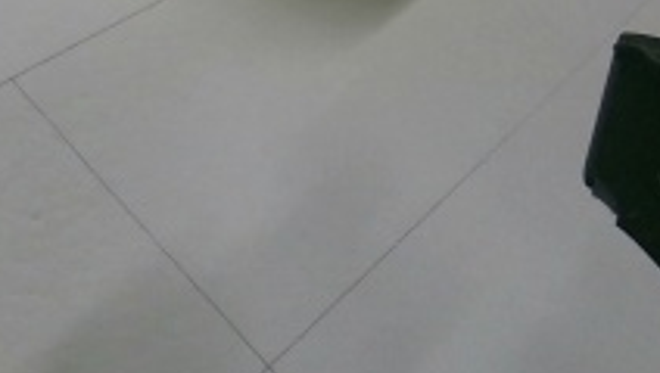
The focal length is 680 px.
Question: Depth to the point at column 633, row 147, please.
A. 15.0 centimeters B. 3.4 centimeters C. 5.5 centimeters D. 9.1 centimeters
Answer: D. 9.1 centimeters

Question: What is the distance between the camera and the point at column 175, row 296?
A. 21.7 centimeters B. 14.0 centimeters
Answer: B. 14.0 centimeters

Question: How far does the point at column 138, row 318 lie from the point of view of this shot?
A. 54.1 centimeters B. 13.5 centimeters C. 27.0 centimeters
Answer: B. 13.5 centimeters

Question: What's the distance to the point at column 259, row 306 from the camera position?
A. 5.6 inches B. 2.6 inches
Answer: A. 5.6 inches

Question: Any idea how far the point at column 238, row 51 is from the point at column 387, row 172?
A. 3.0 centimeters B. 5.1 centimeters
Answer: B. 5.1 centimeters

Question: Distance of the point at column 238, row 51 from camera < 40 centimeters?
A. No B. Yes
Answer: B. Yes

